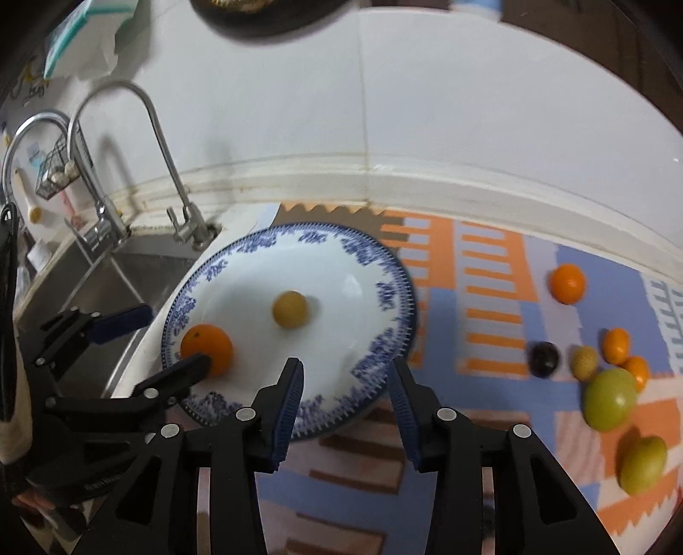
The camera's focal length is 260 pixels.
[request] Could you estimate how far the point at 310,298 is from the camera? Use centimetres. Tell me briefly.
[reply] Maybe 21.7 cm.
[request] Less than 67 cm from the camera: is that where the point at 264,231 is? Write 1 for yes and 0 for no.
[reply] 1
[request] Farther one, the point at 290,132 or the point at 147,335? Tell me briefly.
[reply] That would be the point at 290,132.
